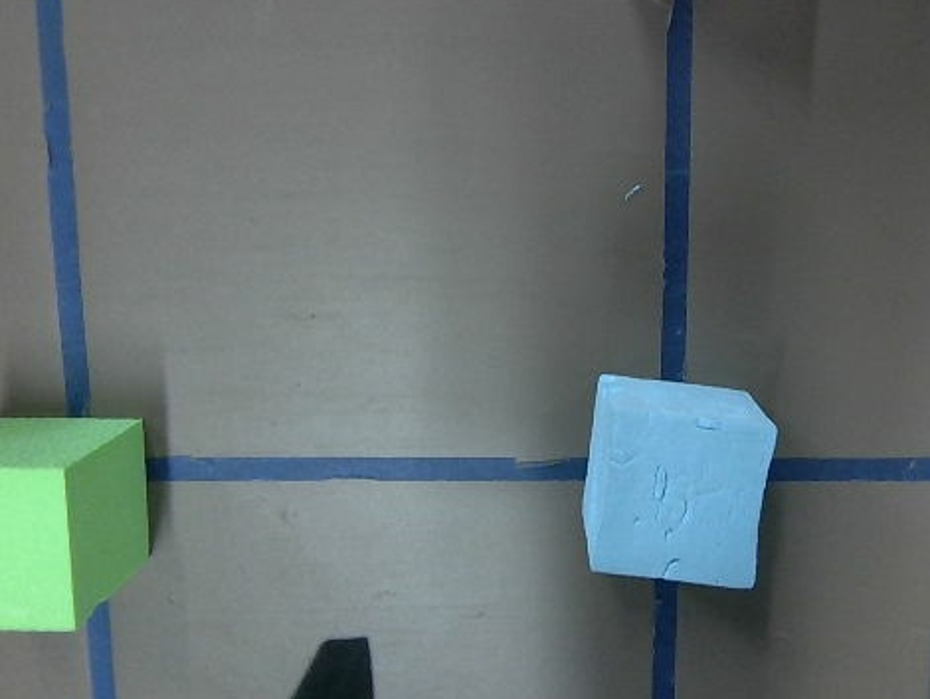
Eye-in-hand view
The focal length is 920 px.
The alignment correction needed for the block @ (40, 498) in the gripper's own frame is 20 cm left and 2 cm down.
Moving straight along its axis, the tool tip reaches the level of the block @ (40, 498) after 16 cm.
